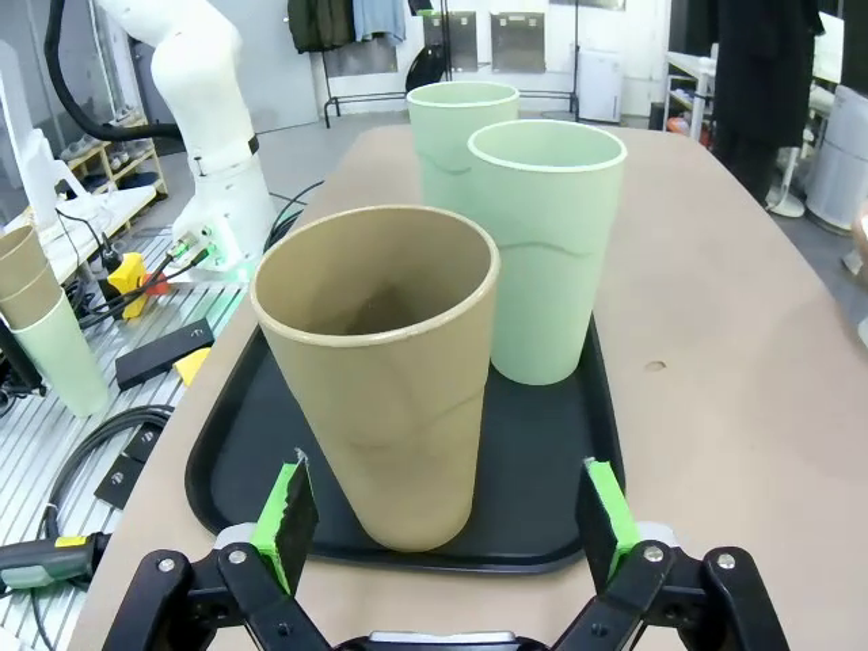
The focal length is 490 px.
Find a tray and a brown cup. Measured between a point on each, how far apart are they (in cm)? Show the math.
Tray: at (540, 430), depth ≈ 29.8 cm
Brown cup: at (372, 299), depth ≈ 22.0 cm
Offset across the image ≈ 11.9 cm
Depth offset = 29.8 − 22.0 = 7.8 cm
Total distance = √(offset across the image² + depth offset²) = √(11.9² + 7.8²) = 14.2 cm
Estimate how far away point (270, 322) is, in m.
0.14
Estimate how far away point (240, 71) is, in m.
3.45
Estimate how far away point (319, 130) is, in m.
3.63
